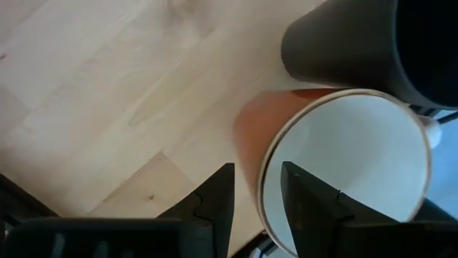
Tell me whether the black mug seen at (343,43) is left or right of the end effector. right
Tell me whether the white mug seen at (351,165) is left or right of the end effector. right
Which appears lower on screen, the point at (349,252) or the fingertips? the point at (349,252)
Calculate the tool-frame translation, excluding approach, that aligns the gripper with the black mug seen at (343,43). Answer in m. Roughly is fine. right by 0.06 m and up by 0.06 m
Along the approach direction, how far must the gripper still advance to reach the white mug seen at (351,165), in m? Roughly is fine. 0.02 m
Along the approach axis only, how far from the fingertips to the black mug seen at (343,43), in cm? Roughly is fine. 5 cm
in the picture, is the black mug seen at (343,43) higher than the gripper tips yes
